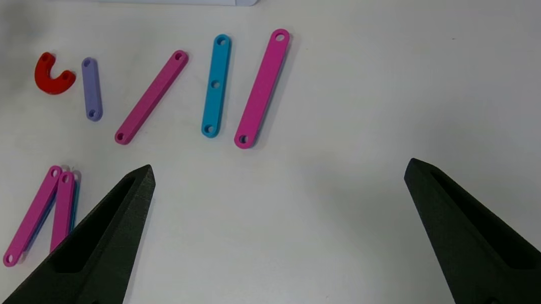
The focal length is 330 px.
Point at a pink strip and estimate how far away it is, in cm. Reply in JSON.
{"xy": [177, 62], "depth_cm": 37.1}
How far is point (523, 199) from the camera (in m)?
0.260
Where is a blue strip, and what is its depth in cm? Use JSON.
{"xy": [215, 94], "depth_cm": 35.0}
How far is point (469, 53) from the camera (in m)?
0.293
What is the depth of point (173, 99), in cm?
37.3
